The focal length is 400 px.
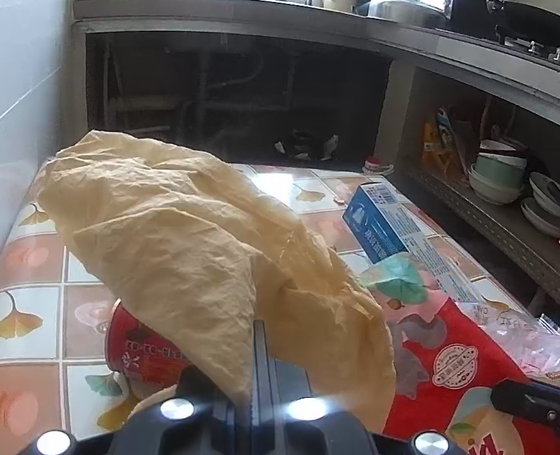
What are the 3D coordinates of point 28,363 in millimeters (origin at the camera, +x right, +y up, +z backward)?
(-200, -109, -256)

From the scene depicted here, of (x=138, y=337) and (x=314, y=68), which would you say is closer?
(x=138, y=337)

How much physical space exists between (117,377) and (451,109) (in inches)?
50.60

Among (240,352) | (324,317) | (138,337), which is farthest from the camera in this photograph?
(138,337)

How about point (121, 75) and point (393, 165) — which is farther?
point (121, 75)

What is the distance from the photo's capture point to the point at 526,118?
1.240 metres

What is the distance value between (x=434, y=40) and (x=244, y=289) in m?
1.074

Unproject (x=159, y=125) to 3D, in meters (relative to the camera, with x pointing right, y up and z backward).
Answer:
(-0.525, 0.451, -1.636)

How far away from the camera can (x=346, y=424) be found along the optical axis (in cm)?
7.3

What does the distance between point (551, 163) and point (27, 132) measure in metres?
1.511

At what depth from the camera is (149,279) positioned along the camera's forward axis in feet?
0.356

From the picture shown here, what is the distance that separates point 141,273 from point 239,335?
0.035m

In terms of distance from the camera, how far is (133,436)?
0.066 m

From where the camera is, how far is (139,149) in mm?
164

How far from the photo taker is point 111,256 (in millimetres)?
112

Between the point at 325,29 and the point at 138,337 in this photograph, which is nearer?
the point at 138,337

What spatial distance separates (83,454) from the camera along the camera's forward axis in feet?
0.213

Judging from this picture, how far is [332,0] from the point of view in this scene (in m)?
1.571

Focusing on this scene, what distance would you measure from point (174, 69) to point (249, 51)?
325mm

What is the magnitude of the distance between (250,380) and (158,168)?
0.099 meters

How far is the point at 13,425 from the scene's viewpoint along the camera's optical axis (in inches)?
8.02

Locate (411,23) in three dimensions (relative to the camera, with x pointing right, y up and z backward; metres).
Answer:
(0.430, 0.648, -1.088)

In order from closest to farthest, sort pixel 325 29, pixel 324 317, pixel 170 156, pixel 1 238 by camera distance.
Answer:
pixel 324 317 → pixel 170 156 → pixel 1 238 → pixel 325 29
